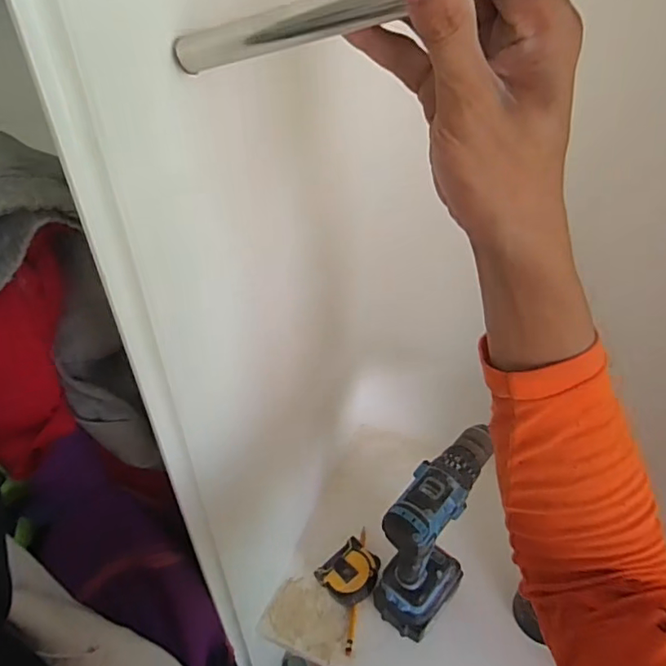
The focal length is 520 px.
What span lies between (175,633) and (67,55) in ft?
1.931

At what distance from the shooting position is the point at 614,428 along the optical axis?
311 millimetres

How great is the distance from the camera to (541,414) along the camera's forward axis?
0.303 meters

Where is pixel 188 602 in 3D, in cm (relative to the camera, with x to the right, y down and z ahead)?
(-16.1, 29.9, 57.6)

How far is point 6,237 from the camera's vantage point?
374mm

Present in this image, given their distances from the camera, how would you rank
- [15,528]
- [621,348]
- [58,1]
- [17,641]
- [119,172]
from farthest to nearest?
[621,348], [15,528], [17,641], [119,172], [58,1]

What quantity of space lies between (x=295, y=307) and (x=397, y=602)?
0.386m

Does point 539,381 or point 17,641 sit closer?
point 539,381

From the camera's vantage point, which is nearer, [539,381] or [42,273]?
[539,381]

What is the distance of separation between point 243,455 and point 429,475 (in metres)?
0.201

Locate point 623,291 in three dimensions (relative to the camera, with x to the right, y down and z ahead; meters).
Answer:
(0.343, -0.049, 0.622)

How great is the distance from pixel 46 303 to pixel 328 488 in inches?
22.61

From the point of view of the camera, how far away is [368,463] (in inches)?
35.48

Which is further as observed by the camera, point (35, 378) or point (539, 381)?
point (35, 378)

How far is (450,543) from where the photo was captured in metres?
0.735

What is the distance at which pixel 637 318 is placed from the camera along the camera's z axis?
61.5 centimetres

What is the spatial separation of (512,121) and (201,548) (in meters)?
0.475

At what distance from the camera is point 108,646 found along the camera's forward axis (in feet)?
1.590

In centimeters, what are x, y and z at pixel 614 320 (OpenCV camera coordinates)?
(34.2, -1.5, 63.9)

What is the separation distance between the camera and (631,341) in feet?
2.057

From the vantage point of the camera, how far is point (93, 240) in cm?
29.4

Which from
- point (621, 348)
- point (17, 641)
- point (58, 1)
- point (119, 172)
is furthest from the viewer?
point (621, 348)

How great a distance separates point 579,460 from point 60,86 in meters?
0.340
